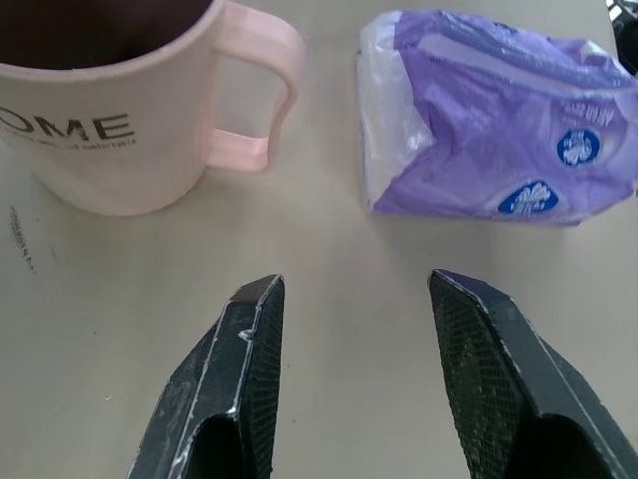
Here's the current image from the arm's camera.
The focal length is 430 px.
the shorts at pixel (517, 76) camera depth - Can't see any shorts
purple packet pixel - (502, 134)
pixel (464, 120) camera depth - 166 mm
